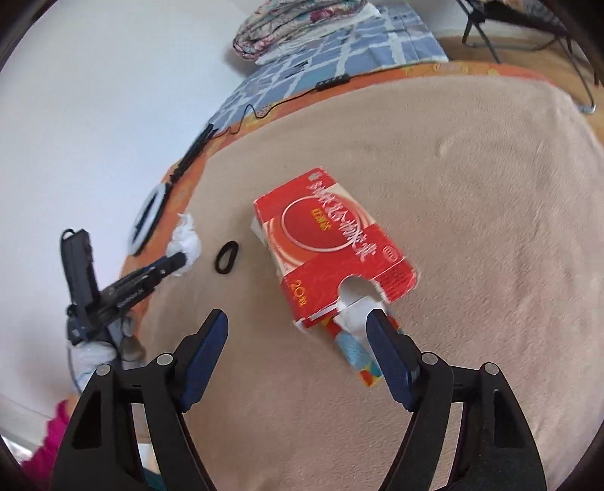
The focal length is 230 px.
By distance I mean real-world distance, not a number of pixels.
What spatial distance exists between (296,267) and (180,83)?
1123 mm

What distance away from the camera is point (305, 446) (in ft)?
0.412

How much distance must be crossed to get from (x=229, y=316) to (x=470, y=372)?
211mm

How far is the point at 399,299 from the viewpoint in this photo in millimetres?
142

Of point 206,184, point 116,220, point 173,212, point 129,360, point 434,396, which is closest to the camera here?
point 434,396

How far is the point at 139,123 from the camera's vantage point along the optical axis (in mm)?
666

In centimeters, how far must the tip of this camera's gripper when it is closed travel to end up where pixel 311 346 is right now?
4.8

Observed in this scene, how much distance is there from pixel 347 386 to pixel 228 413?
0.398 feet

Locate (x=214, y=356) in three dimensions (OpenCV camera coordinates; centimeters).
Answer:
(-3.5, 4.5, 8.8)

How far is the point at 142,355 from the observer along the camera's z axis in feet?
0.723

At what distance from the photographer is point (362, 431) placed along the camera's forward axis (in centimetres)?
11.3

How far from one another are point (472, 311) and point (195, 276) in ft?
0.994

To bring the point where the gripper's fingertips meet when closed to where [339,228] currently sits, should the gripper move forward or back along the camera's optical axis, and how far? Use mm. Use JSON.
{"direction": "forward", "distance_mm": 30}

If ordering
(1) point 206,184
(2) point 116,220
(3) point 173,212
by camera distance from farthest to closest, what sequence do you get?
(2) point 116,220 → (3) point 173,212 → (1) point 206,184

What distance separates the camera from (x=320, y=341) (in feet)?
0.523

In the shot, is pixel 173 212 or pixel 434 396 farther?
pixel 173 212

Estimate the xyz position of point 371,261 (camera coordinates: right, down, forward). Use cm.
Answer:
(4.5, 0.6, 13.5)

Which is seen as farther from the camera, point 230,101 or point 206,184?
point 230,101

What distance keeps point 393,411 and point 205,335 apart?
0.392ft

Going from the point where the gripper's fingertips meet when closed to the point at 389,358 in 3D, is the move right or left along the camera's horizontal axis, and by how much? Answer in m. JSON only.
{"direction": "right", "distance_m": 0.035}

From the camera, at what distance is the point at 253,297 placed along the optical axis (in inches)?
8.45

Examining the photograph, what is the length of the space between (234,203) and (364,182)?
0.184m

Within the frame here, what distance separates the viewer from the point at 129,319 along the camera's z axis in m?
0.211

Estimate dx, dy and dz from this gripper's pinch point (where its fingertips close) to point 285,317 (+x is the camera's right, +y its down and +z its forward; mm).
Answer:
(-11, 18, 55)

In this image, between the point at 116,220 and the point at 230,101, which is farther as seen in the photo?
the point at 230,101

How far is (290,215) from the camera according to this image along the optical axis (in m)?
0.187

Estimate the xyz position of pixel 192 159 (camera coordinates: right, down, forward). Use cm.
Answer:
(-29.8, -26.1, 58.0)
